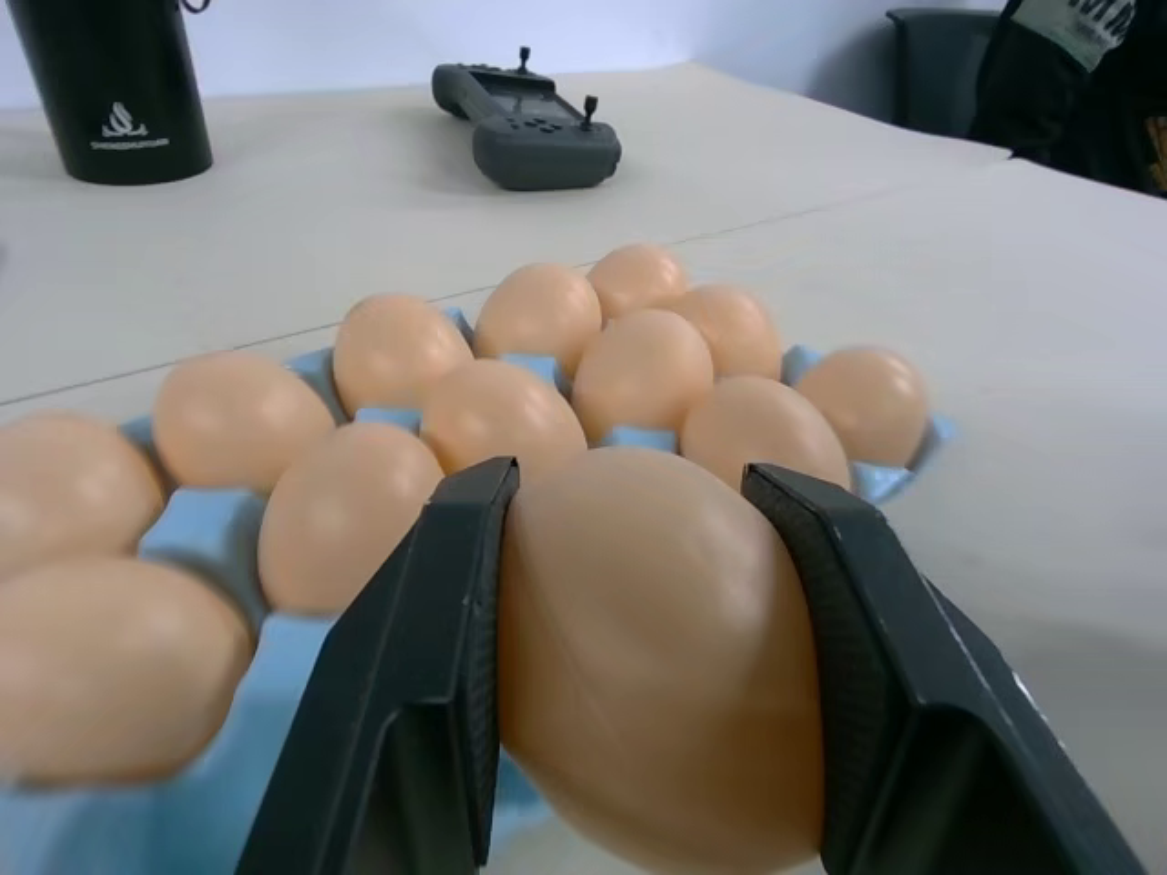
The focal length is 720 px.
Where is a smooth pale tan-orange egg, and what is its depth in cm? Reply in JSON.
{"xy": [341, 509], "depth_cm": 14.7}
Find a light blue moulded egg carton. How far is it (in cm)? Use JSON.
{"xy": [95, 843], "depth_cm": 11.0}
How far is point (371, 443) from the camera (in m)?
0.158
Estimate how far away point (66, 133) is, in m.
0.377
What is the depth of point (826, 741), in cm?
6.9
